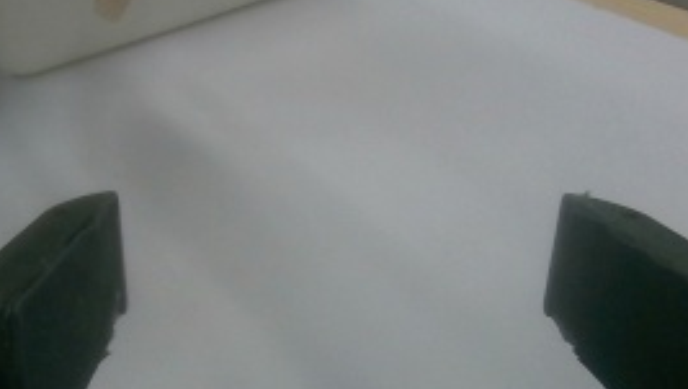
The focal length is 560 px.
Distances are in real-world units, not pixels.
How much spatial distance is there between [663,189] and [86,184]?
282mm

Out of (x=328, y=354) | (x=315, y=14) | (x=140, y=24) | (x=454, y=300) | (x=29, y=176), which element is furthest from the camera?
(x=315, y=14)

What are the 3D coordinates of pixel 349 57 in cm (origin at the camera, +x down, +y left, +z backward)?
(-8.9, -0.2, -36.4)

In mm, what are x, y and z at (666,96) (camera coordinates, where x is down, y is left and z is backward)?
(-57, -186, -345)

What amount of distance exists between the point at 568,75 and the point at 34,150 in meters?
0.315

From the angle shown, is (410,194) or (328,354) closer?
(328,354)

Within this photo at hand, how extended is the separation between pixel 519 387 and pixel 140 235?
6.54 inches

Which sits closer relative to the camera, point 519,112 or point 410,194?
point 410,194

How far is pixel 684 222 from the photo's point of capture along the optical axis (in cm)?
26.9

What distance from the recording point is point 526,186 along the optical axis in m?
0.283

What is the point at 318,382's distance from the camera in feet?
0.661

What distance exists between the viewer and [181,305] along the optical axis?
22.1cm

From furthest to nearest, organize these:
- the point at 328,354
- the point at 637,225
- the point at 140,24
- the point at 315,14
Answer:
the point at 315,14 → the point at 140,24 → the point at 328,354 → the point at 637,225

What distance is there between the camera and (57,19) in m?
0.324

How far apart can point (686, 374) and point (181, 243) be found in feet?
0.666

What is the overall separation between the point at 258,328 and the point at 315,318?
0.89 inches

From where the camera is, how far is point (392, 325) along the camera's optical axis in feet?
0.724

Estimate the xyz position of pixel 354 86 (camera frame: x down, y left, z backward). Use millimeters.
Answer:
(-66, -5, -341)

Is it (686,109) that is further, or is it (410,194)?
(686,109)

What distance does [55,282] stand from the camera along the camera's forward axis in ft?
0.219

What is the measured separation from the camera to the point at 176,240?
24.5 centimetres

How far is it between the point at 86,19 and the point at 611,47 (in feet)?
1.119

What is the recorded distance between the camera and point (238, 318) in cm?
21.8
